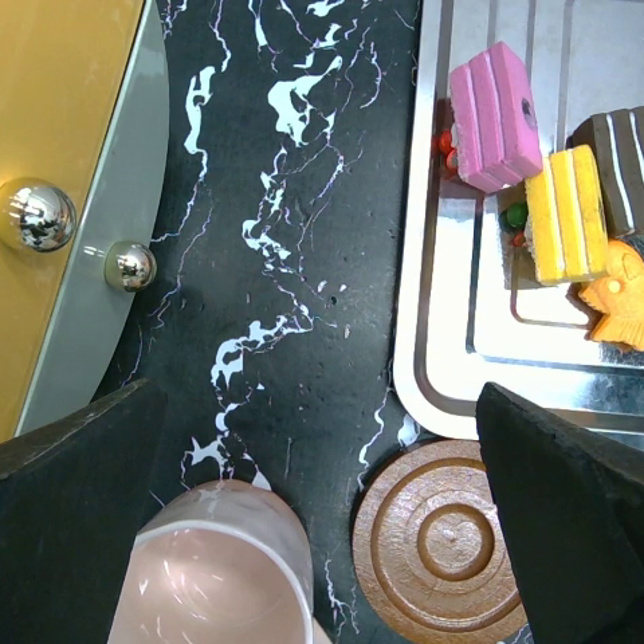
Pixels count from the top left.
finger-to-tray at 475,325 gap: 166 mm
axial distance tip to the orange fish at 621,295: 110 mm
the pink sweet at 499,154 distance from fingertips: 169 mm
